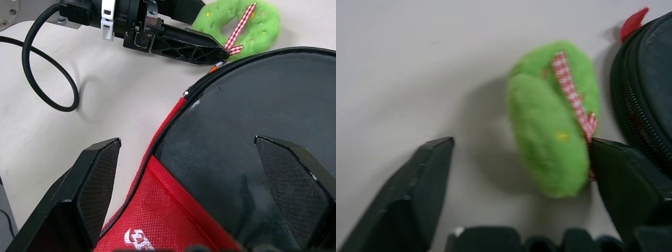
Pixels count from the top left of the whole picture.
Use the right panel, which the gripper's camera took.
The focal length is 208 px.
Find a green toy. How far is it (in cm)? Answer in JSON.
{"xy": [551, 132], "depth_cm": 7.7}
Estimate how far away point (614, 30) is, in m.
0.16
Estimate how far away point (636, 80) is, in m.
0.12
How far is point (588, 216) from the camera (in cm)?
9.4
